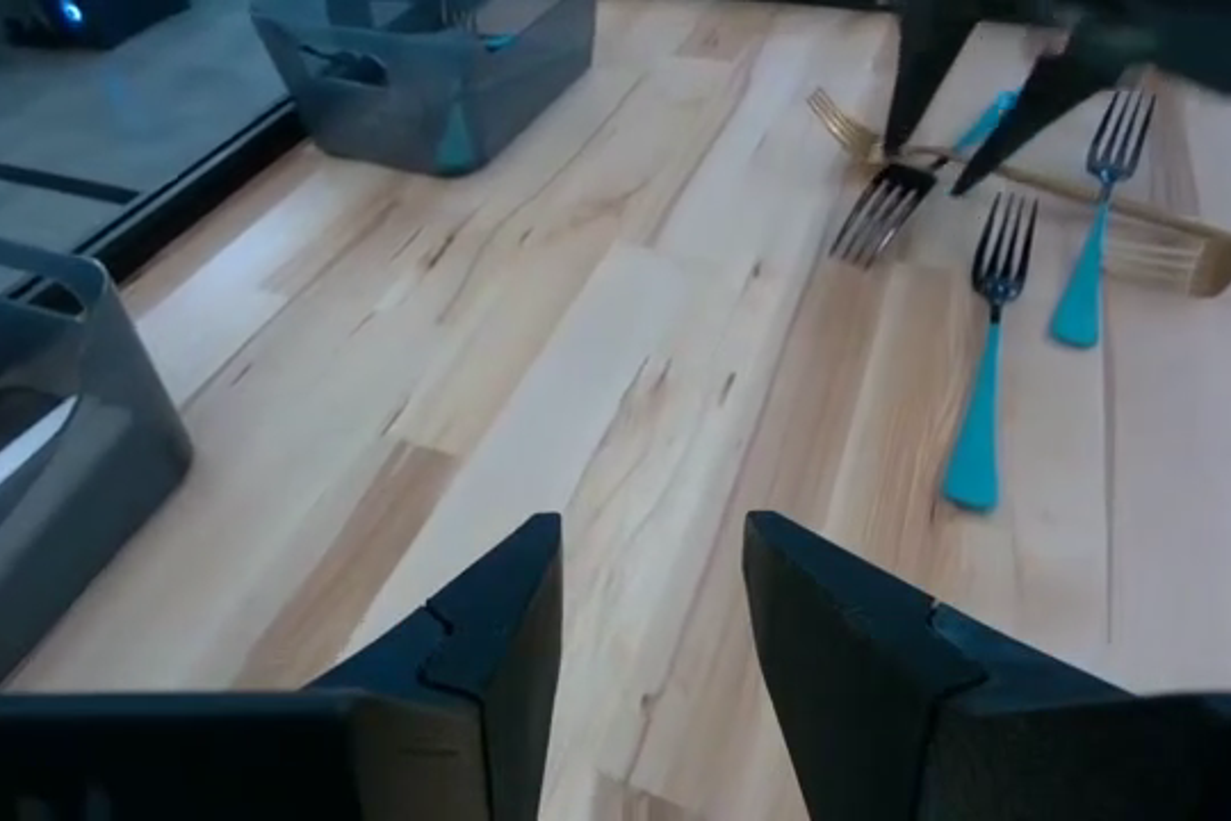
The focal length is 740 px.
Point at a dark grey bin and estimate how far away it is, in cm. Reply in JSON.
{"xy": [425, 78], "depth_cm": 37.6}
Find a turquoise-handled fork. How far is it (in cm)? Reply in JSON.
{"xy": [1118, 140], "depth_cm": 39.7}
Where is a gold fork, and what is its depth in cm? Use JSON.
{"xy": [1200, 263], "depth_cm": 32.7}
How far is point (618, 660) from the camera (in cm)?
22.7
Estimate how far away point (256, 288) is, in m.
0.361
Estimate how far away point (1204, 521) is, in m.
0.244
